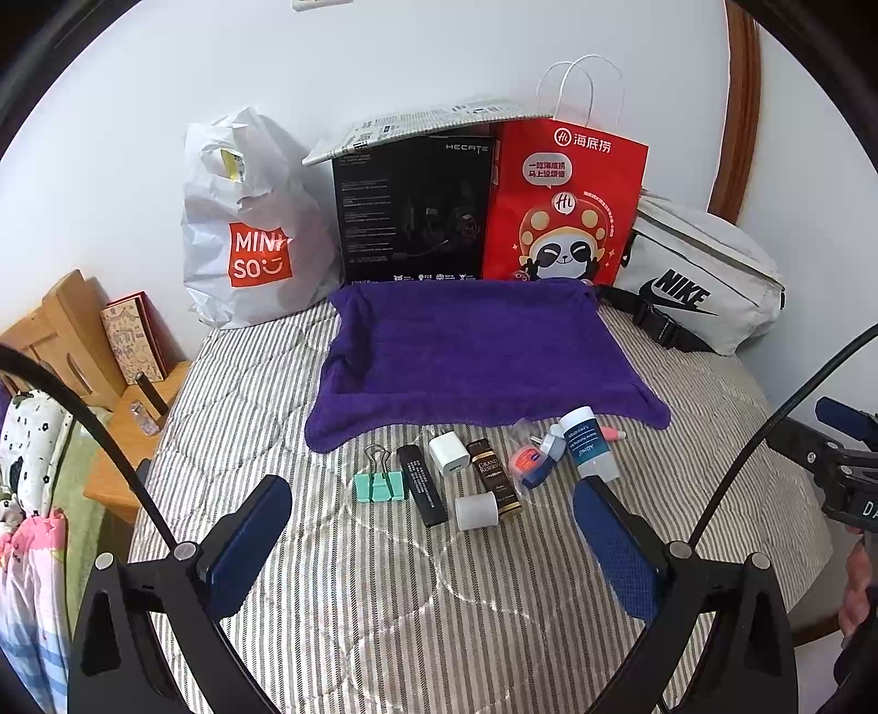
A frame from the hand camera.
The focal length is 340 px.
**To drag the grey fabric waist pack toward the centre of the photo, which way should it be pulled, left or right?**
left

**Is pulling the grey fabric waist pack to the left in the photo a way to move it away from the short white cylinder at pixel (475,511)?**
no

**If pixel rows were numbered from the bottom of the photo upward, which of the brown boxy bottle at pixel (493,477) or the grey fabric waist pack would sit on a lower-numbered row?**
the brown boxy bottle

